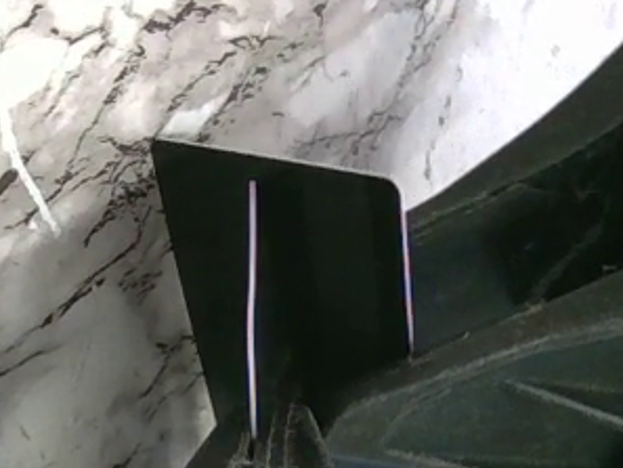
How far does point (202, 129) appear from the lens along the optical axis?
0.191m

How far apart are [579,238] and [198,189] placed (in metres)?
0.082

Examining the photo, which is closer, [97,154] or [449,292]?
[97,154]

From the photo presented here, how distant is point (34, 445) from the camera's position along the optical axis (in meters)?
0.160

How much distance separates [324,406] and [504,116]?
23.1cm

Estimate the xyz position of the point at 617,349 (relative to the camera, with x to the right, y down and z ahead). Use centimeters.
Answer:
(5.8, 2.2, 17.0)

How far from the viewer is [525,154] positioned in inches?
7.46

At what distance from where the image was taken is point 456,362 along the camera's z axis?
160mm

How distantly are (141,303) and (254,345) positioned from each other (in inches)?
1.32

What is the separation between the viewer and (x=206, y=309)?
0.172m

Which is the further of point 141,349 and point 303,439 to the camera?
point 141,349

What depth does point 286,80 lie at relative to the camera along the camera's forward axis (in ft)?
0.715

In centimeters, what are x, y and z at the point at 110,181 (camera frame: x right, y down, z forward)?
(-3.7, -0.9, 16.9)

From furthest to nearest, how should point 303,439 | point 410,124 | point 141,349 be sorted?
1. point 410,124
2. point 141,349
3. point 303,439

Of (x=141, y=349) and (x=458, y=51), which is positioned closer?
(x=141, y=349)

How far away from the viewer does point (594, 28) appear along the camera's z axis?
0.483 m

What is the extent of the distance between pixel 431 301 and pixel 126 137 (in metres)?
0.068

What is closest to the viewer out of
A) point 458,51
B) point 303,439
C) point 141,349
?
point 303,439

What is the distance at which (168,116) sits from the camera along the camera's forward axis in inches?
7.12

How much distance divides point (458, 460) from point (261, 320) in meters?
0.050

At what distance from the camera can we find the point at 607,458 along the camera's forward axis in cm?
18.7

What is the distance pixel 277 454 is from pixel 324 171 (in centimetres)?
5.6

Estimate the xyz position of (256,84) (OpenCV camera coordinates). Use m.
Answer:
(-0.012, -0.033, 0.207)
